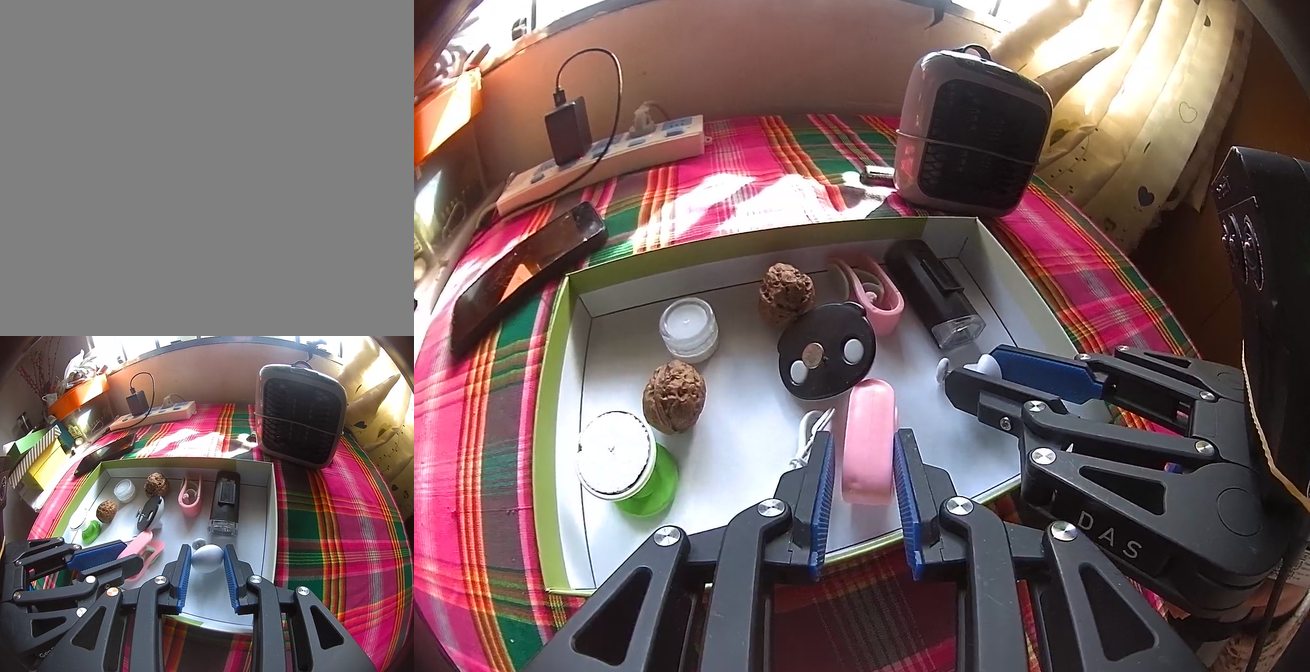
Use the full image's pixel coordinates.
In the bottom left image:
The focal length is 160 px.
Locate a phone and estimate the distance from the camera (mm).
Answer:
(106,452), 275 mm

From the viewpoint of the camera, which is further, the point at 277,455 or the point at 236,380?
the point at 236,380

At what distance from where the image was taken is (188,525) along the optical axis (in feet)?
0.517

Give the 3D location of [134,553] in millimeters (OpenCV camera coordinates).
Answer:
(-57, 36, 114)

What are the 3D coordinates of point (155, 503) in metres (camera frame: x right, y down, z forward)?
(-0.046, -0.005, 0.141)

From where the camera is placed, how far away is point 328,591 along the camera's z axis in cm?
9.7

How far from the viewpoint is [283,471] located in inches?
7.39

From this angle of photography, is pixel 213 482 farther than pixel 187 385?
No

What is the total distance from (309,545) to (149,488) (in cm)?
17.5

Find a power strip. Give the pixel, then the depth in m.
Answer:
(155,413), 0.329 m

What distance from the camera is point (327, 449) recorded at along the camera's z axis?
14.2 centimetres

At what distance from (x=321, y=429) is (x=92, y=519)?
0.313m

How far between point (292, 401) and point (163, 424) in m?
0.291

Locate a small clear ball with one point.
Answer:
(198, 543)

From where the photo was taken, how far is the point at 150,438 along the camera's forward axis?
0.289m

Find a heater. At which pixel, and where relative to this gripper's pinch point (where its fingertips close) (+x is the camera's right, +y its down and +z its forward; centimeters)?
[300, 418], offset (10.7, -14.0, 0.7)

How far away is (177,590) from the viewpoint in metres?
0.073

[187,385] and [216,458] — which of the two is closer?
[216,458]

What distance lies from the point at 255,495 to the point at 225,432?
6.26 inches

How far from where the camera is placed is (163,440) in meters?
0.270

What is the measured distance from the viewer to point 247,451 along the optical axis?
219 mm
